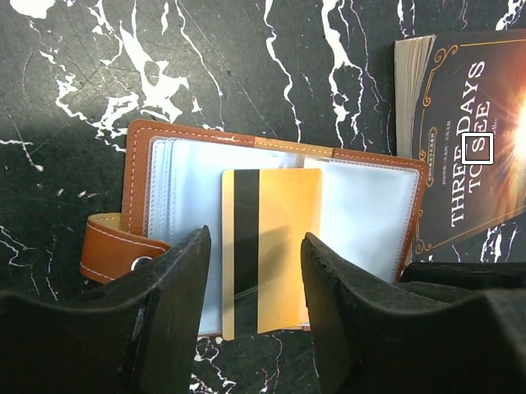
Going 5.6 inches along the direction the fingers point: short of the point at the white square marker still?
No

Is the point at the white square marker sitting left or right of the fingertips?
It's right for the point at the white square marker.

